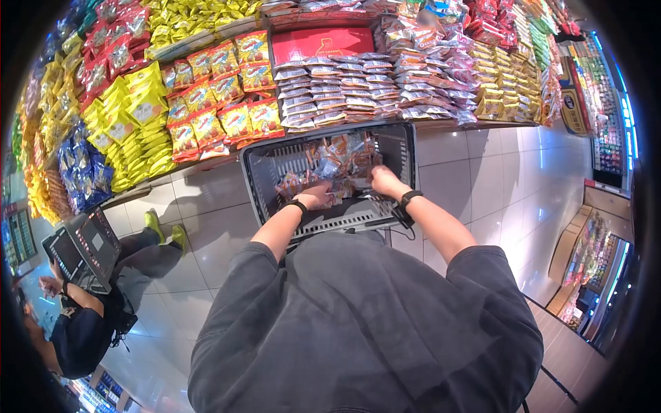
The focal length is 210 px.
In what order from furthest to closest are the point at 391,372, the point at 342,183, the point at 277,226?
the point at 342,183 > the point at 277,226 > the point at 391,372

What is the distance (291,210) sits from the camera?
51.3 centimetres

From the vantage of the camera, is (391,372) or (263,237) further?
(263,237)

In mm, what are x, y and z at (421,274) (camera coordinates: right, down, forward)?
(162, 112, 313)

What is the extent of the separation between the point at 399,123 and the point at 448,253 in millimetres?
363

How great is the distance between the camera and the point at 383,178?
57.3 centimetres

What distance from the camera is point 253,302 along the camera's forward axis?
264 millimetres

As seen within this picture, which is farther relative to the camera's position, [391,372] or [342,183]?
[342,183]

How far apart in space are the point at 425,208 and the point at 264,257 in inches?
13.76

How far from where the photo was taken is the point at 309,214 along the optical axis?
759mm

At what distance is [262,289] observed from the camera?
29.6 centimetres

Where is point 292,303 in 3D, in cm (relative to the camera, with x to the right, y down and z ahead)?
(-4.4, 13.3, 26.8)

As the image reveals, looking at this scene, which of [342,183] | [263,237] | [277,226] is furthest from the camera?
[342,183]

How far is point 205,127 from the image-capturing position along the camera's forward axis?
1.390ft

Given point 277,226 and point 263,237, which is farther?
point 277,226

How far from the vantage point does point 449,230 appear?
0.368 meters

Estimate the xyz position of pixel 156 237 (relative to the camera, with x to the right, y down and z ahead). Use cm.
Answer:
(-121.3, 21.9, 117.4)

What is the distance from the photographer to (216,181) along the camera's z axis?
1.261 metres

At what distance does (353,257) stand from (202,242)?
137.9cm

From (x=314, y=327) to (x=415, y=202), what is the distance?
0.373 m

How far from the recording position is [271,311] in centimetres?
27.3

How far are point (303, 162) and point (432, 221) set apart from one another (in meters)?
0.519

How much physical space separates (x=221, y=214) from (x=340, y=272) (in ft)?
4.182
